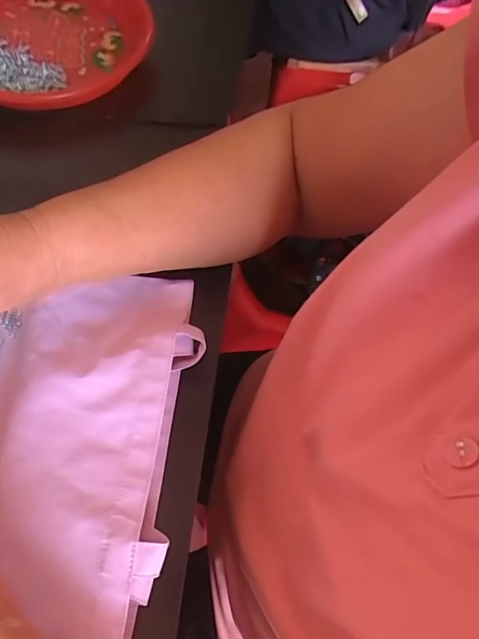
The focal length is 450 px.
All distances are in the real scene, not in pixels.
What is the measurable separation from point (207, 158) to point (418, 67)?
0.406ft

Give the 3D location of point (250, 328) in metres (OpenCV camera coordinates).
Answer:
(0.012, 0.017, 0.710)

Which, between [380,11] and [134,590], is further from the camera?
[380,11]

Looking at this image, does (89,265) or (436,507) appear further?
(89,265)

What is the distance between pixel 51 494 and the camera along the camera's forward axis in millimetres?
230

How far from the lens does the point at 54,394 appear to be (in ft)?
0.865

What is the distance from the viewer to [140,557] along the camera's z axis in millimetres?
217

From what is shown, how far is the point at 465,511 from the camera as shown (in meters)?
0.184

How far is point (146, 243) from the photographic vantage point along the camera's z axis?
0.280 m

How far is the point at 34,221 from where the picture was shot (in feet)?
0.767

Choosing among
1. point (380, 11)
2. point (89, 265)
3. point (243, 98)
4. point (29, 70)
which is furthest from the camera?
point (243, 98)

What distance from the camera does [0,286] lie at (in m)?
0.212

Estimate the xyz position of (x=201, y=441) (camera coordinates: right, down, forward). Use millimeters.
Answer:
(-40, 121, 436)

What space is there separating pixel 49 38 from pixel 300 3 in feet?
2.410

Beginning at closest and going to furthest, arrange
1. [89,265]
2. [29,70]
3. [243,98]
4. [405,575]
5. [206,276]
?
1. [405,575]
2. [89,265]
3. [206,276]
4. [29,70]
5. [243,98]

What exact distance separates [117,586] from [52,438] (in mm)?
91

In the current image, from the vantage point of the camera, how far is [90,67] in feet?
1.621

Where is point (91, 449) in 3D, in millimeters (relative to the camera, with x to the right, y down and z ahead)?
(-88, 77, 249)

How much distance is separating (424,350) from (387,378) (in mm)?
21

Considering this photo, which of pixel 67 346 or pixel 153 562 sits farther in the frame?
pixel 67 346

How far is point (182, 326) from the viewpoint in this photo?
1.011 ft

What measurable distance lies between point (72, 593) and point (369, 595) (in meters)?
0.140

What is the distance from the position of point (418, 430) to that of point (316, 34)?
1190 millimetres
